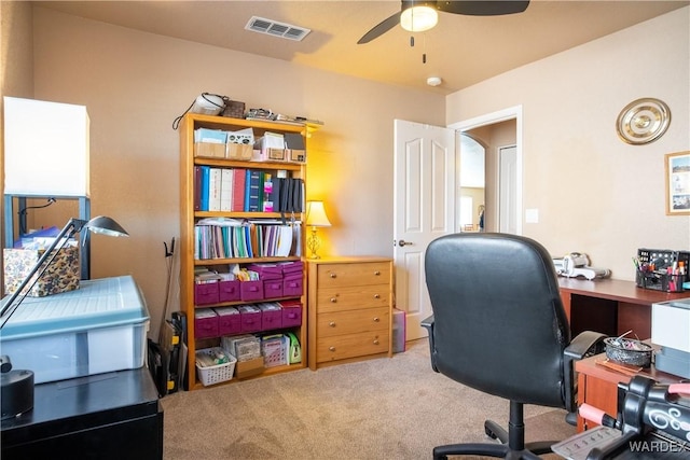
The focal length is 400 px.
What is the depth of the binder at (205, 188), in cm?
278.5
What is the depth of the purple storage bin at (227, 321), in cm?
280.7
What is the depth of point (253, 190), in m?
2.933
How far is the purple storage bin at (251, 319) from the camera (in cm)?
287.4
